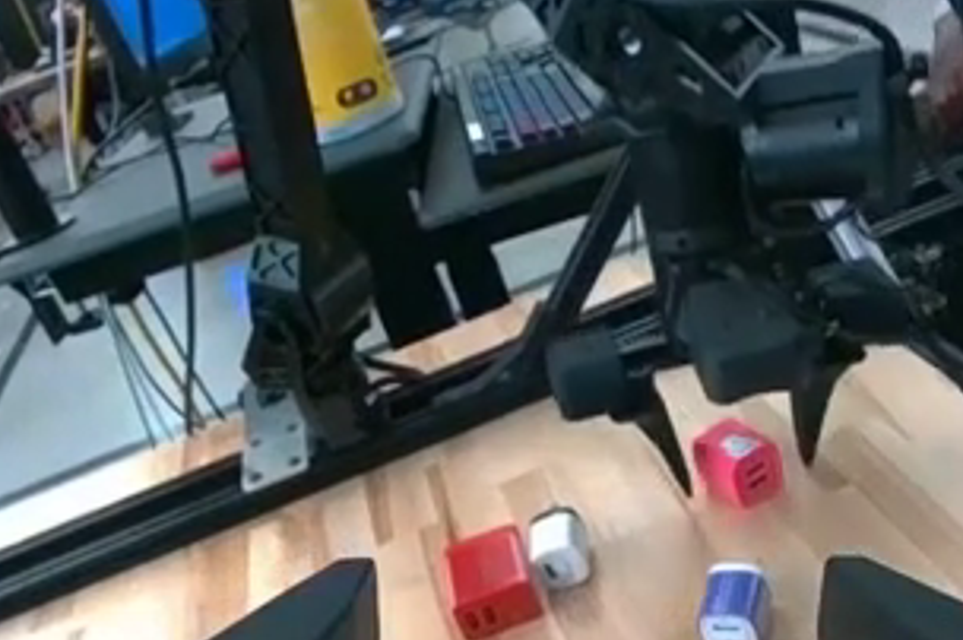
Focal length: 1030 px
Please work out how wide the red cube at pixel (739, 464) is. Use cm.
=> around 4 centimetres
